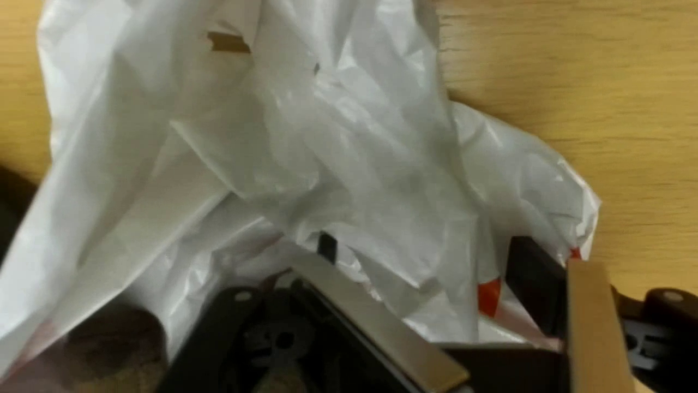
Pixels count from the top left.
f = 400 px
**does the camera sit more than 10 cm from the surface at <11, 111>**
Yes.

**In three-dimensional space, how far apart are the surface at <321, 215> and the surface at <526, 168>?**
Approximately 8.6 cm.

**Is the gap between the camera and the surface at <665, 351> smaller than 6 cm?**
No.

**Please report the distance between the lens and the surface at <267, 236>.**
Approximately 17.1 cm.

